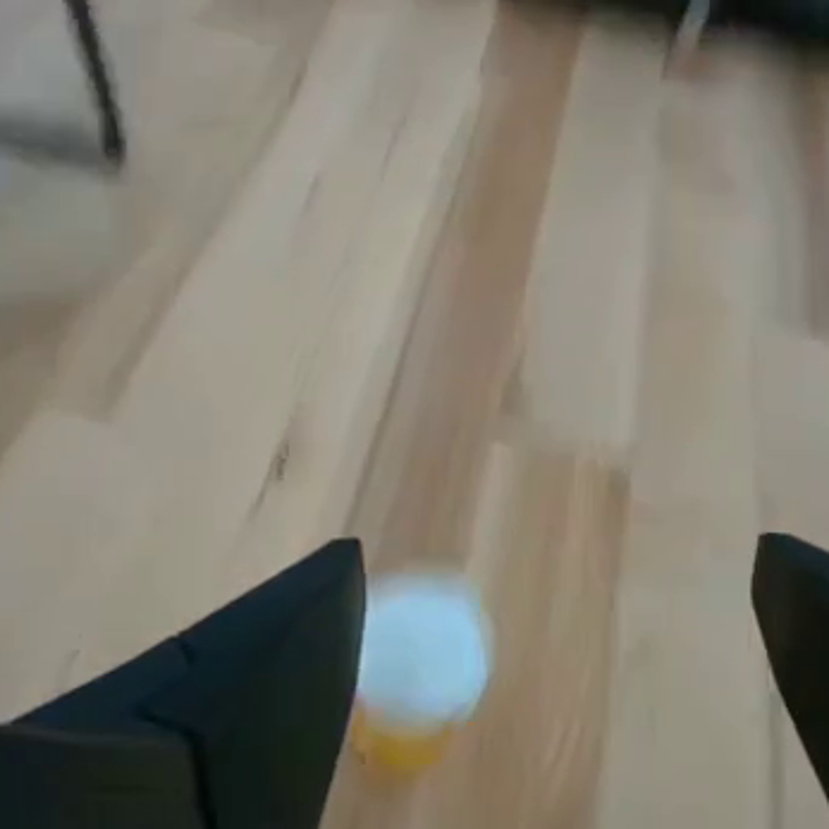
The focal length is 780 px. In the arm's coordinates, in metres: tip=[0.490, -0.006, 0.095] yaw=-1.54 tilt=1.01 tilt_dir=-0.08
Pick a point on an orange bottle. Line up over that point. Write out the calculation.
Orange bottle: pixel (412, 677)
Where the gripper would land: (461, 762)
Offset right in the picture ≈ -0.017 m
Offset up in the picture ≈ -0.002 m
Picture right, in the arm's axes = (cos(yaw), sin(yaw)) = (cos(-1.54), sin(-1.54)) = (0.031, -1.000)
Picture up, in the arm's axes = (-sin(yaw), cos(yaw)) = (1.000, 0.031)
Move = offset right * picture right + offset up * picture up = -0.017 * (0.031, -1.000) + (-0.002) * (1.000, 0.031) = (-0.003, 0.017) m
Target = tip + move = (0.490, -0.006) + (-0.003, 0.017) = (0.487, 0.011) m
Length of the move = sqrt((-0.003)^2 + 0.017^2) = 0.017 m
Already lined up (within 0.02 m)? 0.017 < 0.02, so yes
